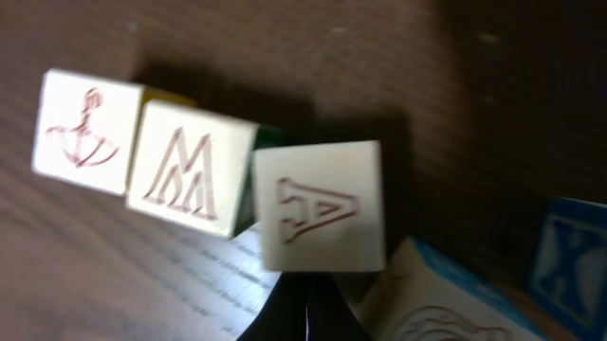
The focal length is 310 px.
Input: Edge to edge, how wide is the block near 319,205, in cm?
Output: 2.9
Input: From where this photo was taken, how far away is the block near 319,205, in cm?
Output: 7.2
